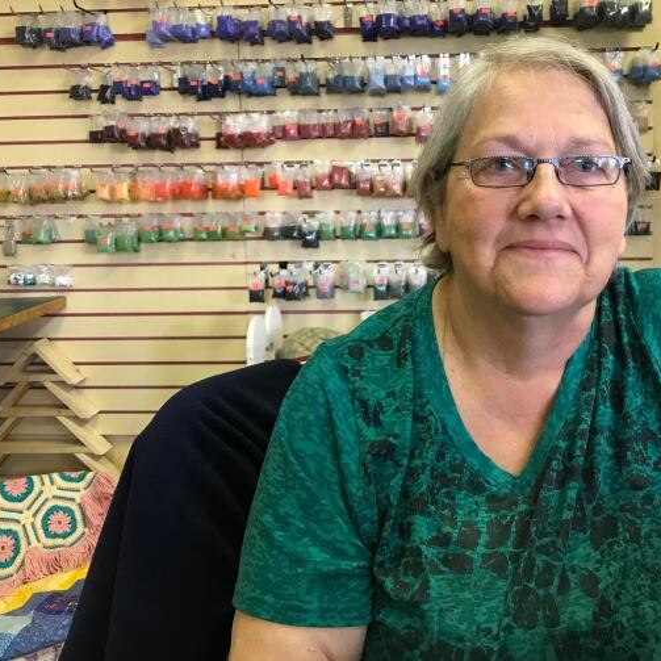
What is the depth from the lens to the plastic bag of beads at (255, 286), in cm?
431.6
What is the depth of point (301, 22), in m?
4.129
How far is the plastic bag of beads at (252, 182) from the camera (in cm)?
428.5
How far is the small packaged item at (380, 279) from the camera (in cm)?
425.0
